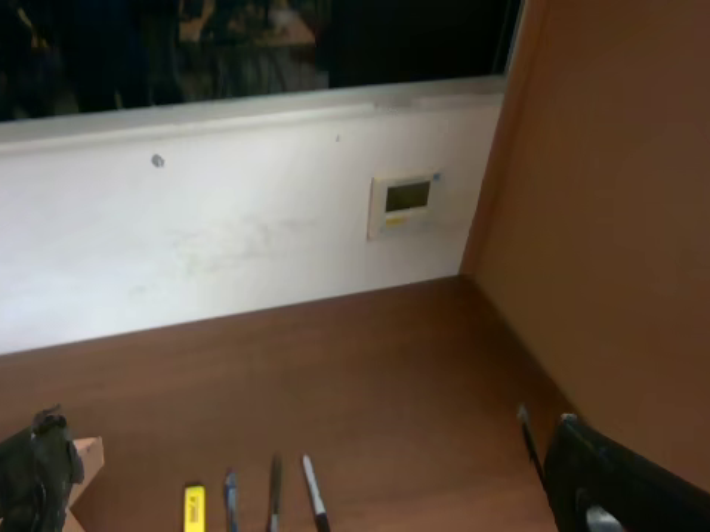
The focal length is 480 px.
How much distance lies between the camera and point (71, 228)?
27.70 inches

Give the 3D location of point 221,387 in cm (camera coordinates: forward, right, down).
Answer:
(77.8, -22.2, 20.2)

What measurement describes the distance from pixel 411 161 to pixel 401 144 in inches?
1.63

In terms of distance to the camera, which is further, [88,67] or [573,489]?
[88,67]

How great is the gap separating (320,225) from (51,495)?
780 millimetres

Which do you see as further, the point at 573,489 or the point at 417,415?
the point at 417,415

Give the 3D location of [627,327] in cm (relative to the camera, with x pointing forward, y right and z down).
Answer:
(68.5, 36.8, 8.3)

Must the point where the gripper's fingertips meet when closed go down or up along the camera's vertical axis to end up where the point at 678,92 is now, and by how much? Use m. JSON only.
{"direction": "up", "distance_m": 0.230}

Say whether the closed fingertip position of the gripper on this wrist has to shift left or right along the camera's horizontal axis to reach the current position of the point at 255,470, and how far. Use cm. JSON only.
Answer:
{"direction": "left", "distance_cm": 13.3}

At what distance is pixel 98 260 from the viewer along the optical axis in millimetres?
752

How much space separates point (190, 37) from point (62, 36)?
17.1cm

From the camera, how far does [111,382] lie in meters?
0.769

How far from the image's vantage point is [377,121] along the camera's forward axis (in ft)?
2.525

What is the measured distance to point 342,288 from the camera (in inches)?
38.07

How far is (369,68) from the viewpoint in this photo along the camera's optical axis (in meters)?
0.799

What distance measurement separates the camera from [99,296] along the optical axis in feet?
2.604

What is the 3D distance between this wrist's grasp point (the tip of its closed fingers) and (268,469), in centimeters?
64.4

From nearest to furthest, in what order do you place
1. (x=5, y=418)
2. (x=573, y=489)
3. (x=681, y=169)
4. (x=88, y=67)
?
(x=573, y=489) → (x=681, y=169) → (x=88, y=67) → (x=5, y=418)

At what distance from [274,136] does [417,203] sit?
0.296 meters

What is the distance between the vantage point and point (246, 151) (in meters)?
0.724

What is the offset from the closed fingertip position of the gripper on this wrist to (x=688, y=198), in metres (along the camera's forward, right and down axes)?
(0.484, 0.386, -0.111)

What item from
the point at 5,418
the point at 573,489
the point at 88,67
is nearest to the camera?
the point at 573,489

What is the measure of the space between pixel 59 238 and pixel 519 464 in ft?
2.527

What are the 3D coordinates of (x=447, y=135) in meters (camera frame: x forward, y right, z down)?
(0.829, 0.154, -0.222)

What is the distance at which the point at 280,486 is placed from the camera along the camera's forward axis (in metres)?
0.656

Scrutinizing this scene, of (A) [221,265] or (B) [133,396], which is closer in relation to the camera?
(B) [133,396]

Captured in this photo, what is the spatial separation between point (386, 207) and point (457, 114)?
0.194 m
